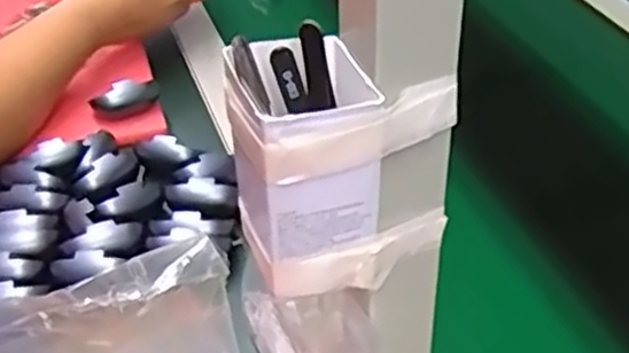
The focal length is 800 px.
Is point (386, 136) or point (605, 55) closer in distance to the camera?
point (386, 136)

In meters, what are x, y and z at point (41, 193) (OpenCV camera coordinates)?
(-0.190, 0.012, 0.581)

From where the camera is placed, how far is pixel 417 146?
1.119 ft

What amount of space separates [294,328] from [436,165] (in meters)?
0.13

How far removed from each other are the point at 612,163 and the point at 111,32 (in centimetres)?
43.6

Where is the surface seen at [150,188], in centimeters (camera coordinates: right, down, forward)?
(-11.8, 0.9, 59.7)

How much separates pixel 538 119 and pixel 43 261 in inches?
13.65

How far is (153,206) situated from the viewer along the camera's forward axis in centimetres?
59.4

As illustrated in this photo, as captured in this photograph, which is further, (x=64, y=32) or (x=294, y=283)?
(x=64, y=32)

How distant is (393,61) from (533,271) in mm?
232

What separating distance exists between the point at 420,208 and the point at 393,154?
0.04 metres

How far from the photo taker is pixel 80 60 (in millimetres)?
715

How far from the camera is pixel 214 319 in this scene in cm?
43.1

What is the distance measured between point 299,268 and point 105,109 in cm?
37.2

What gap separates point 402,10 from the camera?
303 millimetres

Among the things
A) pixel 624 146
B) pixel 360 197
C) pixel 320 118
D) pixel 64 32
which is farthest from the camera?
pixel 64 32

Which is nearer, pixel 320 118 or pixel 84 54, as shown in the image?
pixel 320 118

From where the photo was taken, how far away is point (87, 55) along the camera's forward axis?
2.352ft

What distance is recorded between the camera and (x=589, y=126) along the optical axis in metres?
0.55

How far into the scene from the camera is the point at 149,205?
0.59m

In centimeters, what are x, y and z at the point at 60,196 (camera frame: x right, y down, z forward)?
(-18.0, 1.4, 59.1)

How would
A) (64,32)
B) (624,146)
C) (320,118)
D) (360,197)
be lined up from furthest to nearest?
(64,32)
(624,146)
(360,197)
(320,118)

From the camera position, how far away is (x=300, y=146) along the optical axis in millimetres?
314
